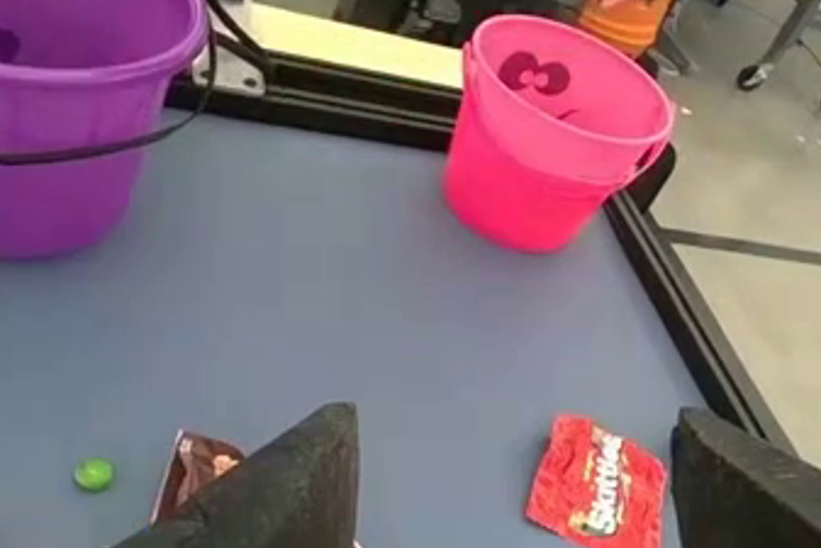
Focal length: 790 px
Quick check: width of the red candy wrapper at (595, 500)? My estimate is 7.1cm.
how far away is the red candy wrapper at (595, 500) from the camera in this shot The red candy wrapper at (595, 500) sits about 41.8cm away.
